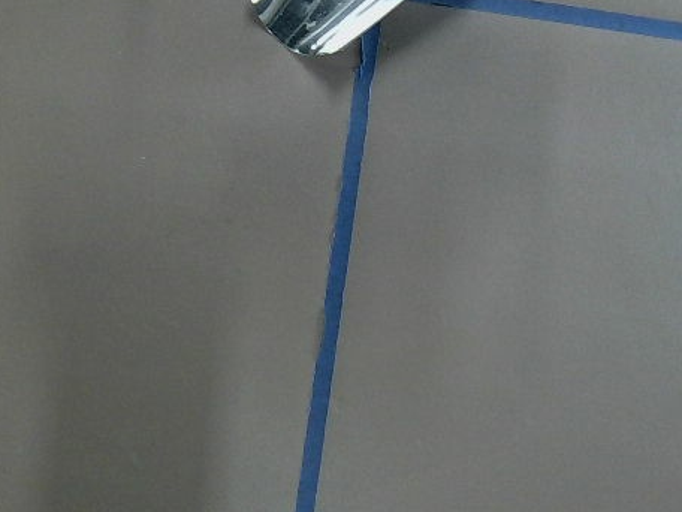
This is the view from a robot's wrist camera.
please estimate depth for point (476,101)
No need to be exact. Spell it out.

thirty-eight centimetres

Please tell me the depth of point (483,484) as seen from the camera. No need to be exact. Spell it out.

thirty-eight centimetres

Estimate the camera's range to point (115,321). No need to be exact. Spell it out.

thirty-eight centimetres

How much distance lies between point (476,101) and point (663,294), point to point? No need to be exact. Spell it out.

fifteen centimetres

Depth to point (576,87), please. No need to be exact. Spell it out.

thirty-eight centimetres

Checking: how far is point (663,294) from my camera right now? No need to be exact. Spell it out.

thirty-eight centimetres

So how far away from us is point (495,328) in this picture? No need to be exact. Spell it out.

thirty-eight centimetres

